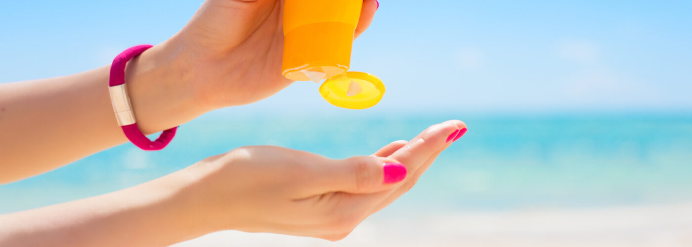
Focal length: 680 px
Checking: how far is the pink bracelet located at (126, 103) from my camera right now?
approximately 44.3 centimeters
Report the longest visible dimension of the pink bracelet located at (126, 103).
approximately 6.4 centimeters
